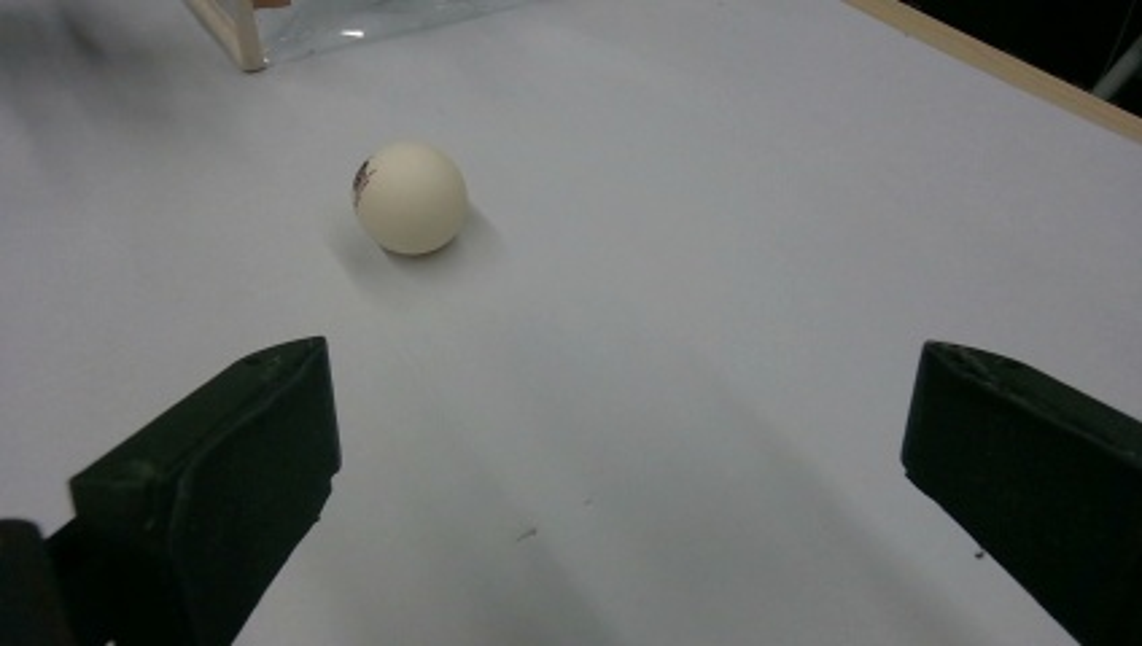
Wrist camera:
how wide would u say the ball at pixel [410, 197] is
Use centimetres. It's about 3.8cm across.
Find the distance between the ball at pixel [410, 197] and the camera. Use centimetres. Somewhere near 19.3cm.
